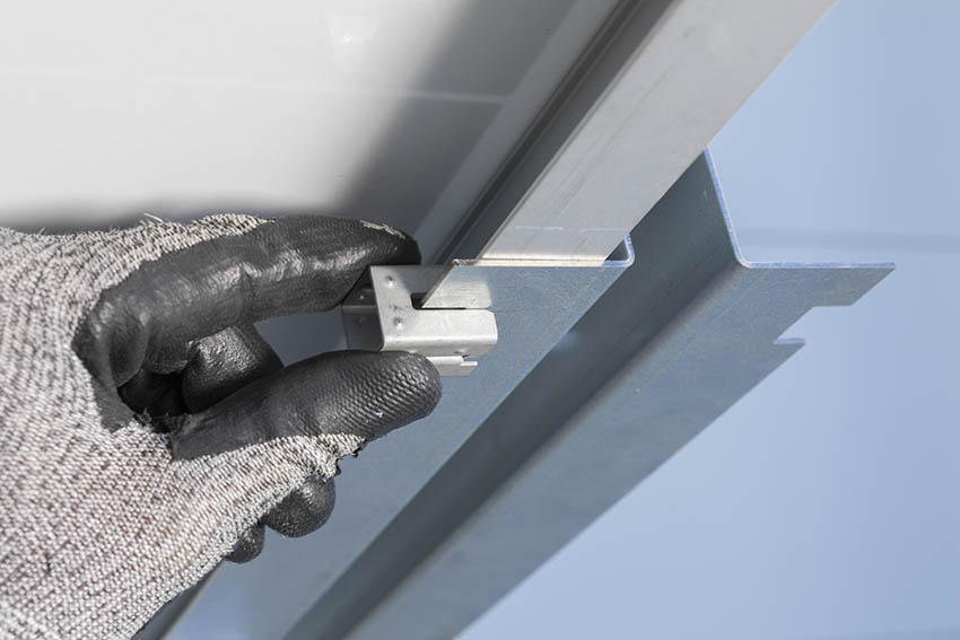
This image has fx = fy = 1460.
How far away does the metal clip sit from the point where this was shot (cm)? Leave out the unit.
34.9
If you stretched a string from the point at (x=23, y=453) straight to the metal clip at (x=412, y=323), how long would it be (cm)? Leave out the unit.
9.3
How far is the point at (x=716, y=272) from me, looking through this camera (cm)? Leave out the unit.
38.8
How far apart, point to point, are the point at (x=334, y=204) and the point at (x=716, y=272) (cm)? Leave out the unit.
10.4
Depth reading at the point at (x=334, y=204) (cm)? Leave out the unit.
36.0
